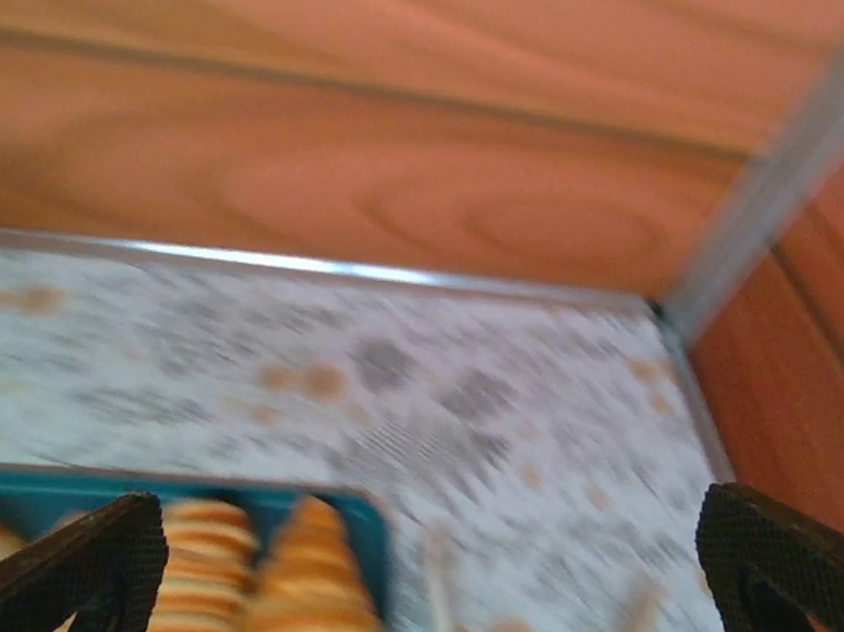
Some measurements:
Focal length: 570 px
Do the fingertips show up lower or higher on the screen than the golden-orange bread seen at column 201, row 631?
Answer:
Higher
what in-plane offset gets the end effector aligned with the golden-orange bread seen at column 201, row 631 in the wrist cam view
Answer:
0.125 meters left, then 0.220 meters down
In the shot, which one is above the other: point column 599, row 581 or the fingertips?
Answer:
The fingertips
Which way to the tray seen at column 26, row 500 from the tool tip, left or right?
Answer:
Left
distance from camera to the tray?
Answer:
0.380 meters
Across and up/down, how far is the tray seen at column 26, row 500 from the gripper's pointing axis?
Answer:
0.270 meters left, then 0.204 meters down
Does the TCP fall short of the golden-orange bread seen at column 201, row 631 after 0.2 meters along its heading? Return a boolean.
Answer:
False
